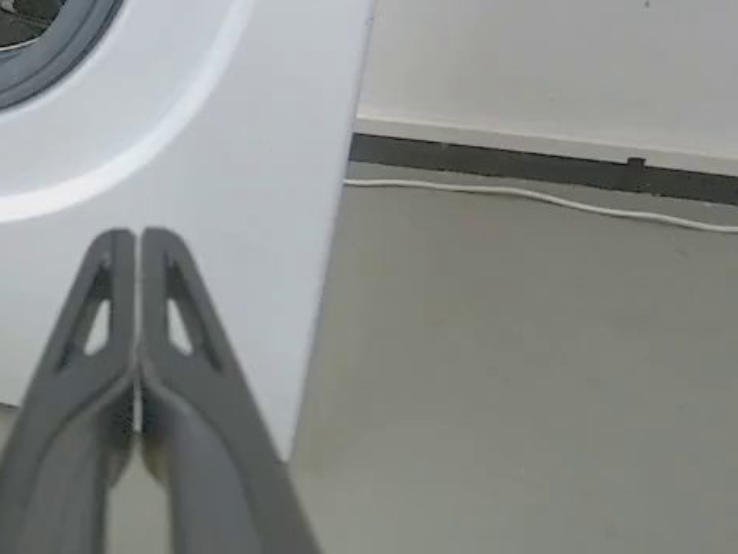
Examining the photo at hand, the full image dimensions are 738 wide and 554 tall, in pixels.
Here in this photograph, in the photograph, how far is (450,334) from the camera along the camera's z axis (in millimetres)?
879

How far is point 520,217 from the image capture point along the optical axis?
1.065 meters

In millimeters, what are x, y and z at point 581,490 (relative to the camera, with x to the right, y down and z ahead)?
(170, 178, 756)

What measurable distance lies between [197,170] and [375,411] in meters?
0.368

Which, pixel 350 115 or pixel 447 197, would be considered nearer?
pixel 350 115

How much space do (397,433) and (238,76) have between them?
1.382ft

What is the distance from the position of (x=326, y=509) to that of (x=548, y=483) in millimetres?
195

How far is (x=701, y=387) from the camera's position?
2.884ft

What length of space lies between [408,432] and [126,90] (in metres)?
0.436

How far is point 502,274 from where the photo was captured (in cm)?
97.1

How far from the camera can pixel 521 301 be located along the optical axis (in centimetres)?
94.1

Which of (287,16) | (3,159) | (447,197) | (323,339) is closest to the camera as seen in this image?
(287,16)

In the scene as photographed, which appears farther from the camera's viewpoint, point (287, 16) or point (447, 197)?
point (447, 197)

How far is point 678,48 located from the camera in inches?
39.68

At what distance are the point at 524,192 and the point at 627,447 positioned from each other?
1.282 feet

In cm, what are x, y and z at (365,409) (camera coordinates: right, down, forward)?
(-0.6, 12.4, 77.6)

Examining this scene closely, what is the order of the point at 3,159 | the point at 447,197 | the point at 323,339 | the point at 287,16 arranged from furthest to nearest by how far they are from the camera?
the point at 447,197
the point at 323,339
the point at 3,159
the point at 287,16

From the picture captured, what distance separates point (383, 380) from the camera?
31.89 inches

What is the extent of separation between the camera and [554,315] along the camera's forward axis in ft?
3.046

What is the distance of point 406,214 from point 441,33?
0.740 feet

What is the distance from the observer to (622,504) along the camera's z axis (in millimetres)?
753

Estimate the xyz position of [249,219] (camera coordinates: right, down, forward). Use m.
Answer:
(-0.075, -0.037, 0.504)
